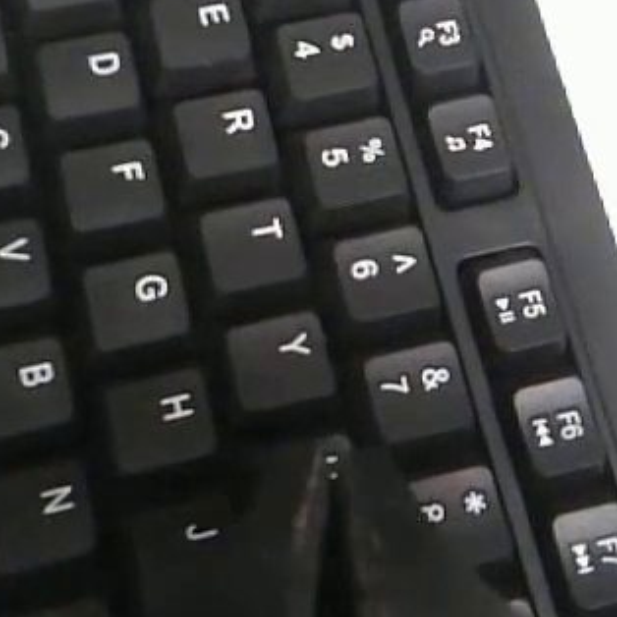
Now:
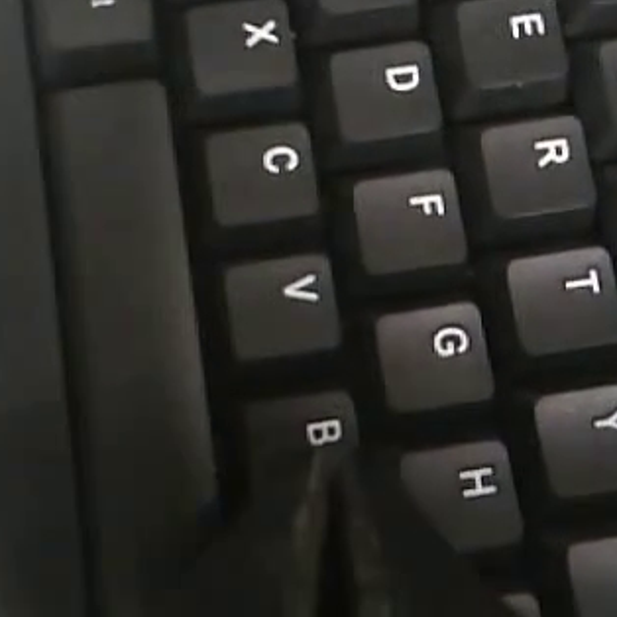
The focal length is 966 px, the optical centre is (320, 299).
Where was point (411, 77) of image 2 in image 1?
[112, 63]
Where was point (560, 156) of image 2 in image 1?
[246, 124]
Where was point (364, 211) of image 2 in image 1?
[70, 179]
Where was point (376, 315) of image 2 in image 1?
[83, 269]
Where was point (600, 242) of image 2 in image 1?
[282, 195]
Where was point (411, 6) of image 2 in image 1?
[111, 3]
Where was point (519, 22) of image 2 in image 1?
[207, 12]
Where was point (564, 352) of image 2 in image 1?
[251, 289]
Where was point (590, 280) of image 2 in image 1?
[274, 227]
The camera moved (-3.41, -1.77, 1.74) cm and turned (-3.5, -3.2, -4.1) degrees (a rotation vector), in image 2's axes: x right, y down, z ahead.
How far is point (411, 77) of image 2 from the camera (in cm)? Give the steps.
Match in image 1: (112, 63)
Lens distortion: small
With the camera's turn undone = (112, 63) rotated by (3.5, 3.2, 4.1) degrees = (184, -10)
Disparity in x = 184 − 411 = -227 px
Pixels from centre = 184 − 320 = -136 px
Depth = (focal length × move right − pixels from centre × move ahead) / disparity = (966 × (-3.41) − (-136) × 1.74) / (-227) = (-3294.06 − (-236.64)) / (-227) = -3057.42 / (-227) = 13.5 cm
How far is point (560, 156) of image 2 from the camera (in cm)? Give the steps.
Match in image 1: (246, 124)
Lens distortion: small
With the camera's turn undone = (246, 124) rotated by (3.5, 3.2, 4.1) degrees = (314, 60)
Disparity in x = 314 − 560 = -246 px
Pixels from centre = 314 − 320 = -6 px
Depth = (focal length × move right − pixels from centre × move ahead) / disparity = (966 × (-3.41) − (-6) × 1.74) / (-246) = (-3294.06 − (-10.44)) / (-246) = -3283.62 / (-246) = 13.3 cm
